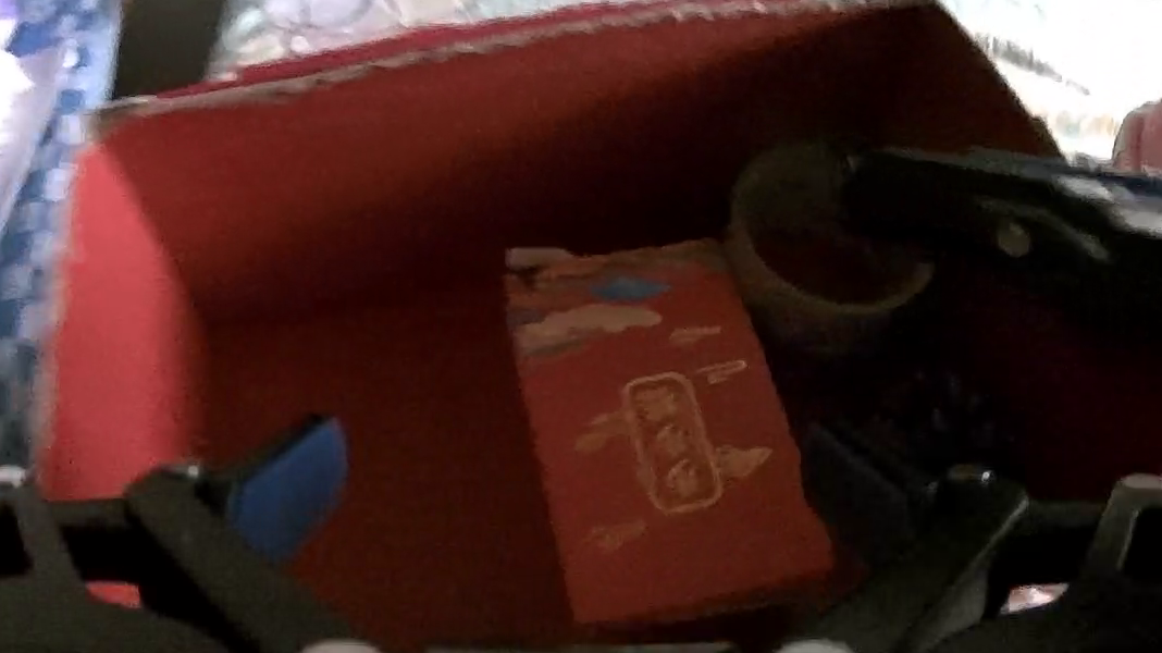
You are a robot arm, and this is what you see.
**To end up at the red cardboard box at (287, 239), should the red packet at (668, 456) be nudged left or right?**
left

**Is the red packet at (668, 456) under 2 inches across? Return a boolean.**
false

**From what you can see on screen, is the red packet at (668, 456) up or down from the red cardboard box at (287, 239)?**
down

